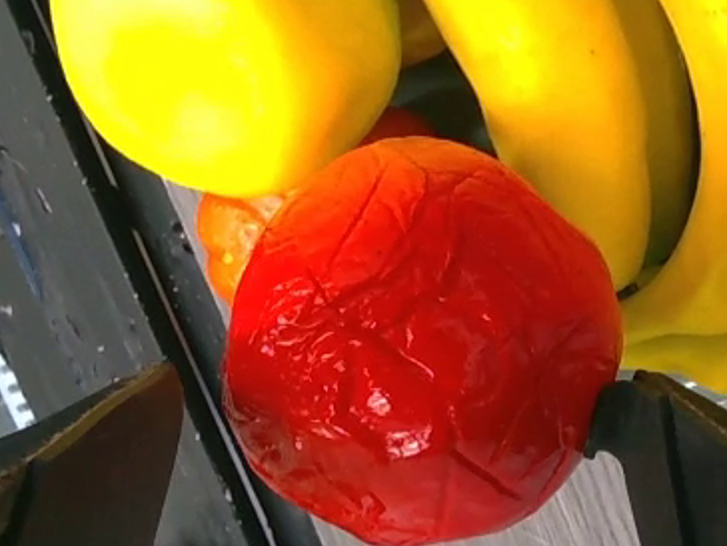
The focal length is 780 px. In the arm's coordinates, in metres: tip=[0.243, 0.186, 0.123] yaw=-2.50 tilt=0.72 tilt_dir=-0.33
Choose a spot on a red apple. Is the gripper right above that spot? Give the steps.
Red apple: at (420, 339)
Spot straight below the gripper: (397, 391)
Gap right in the image ≈ 0.012 m
Gap up in the image ≈ 0.017 m
Image right, in the arm's axes = (cos(yaw), sin(yaw)) = (cos(-2.50), sin(-2.50)) = (-0.801, -0.598)
Image up, in the arm's axes = (-sin(yaw), cos(yaw)) = (0.598, -0.801)
Move = gap right × image right + gap up × image up = 0.012 × (-0.801, -0.598) + 0.017 × (0.598, -0.801) = (0.001, -0.021) m
New position = tip + move = (0.243, 0.186) + (0.001, -0.021) = (0.244, 0.165) m
Length of the move = √(0.001² + (-0.021)²) = 0.021 m
Lined up (within 0.02 m)? 0.021 ≥ 0.02, so no
